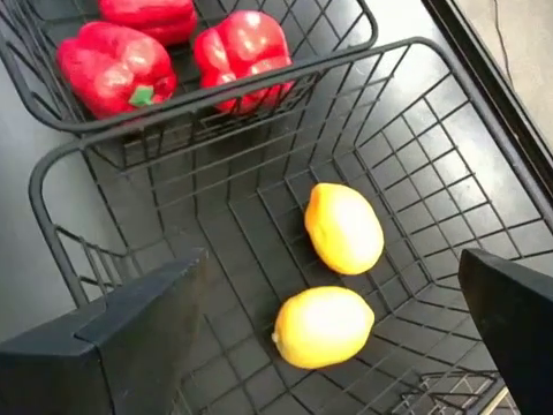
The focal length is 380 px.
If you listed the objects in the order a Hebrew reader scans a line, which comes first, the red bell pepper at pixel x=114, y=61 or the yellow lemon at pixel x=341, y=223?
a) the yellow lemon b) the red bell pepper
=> a)
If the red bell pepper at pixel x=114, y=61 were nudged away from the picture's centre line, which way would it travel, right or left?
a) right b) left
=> b)
